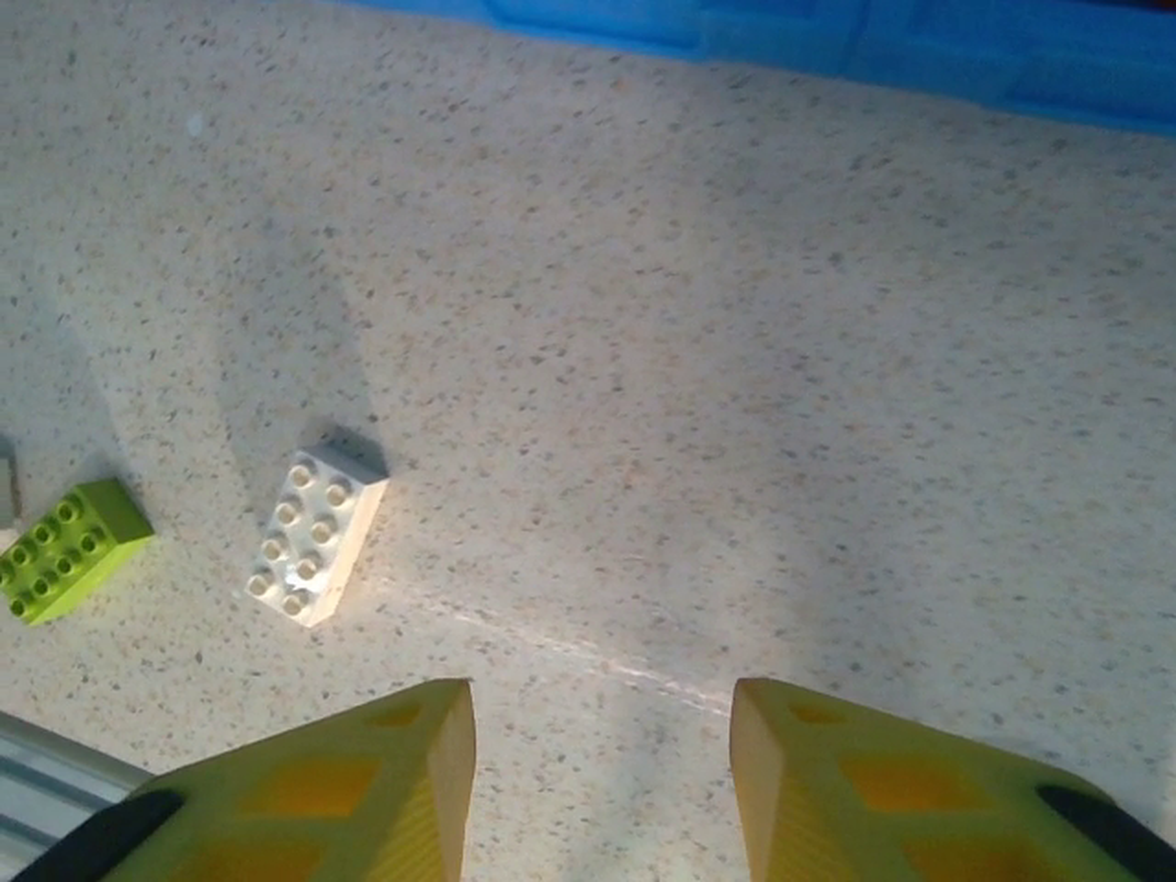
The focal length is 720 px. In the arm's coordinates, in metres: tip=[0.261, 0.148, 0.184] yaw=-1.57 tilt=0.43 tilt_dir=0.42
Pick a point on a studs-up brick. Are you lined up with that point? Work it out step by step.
Studs-up brick: pixel (327, 500)
Spot straight below the gripper: (686, 509)
Offset right in the image ~ -0.130 m
Offset up in the image ~ 0.005 m
Image right, in the arm's axes = (cos(yaw), sin(yaw)) = (cos(-1.57), sin(-1.57)) = (0.001, -1.000)
Image up, in the arm's axes = (-sin(yaw), cos(yaw)) = (1.000, 0.001)
Move = offset right * image right + offset up * image up = -0.130 * (0.001, -1.000) + 0.005 * (1.000, 0.001) = (0.005, 0.130) m
New position = tip + move = (0.261, 0.148) + (0.005, 0.130) = (0.266, 0.278) m
Length of the move = sqrt(0.005**2 + 0.130**2) = 0.130 m
Lined up (within 0.02 m)? 0.130 >= 0.02, so no
